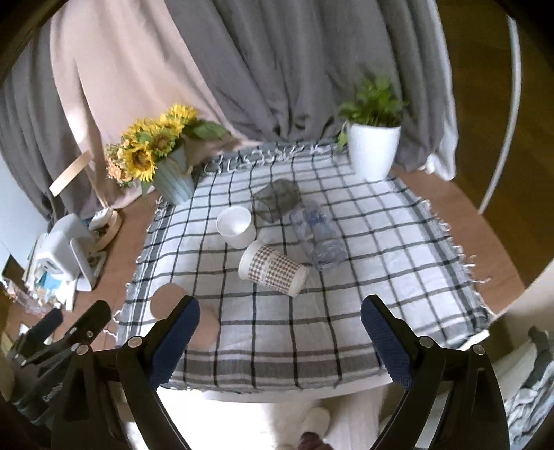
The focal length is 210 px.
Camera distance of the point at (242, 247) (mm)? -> 407 millimetres
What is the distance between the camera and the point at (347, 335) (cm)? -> 27.4 centimetres
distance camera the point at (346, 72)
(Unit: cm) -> 42.8 centimetres
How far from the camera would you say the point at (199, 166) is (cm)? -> 62.9 centimetres
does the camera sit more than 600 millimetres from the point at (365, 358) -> no
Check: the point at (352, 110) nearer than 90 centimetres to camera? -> yes
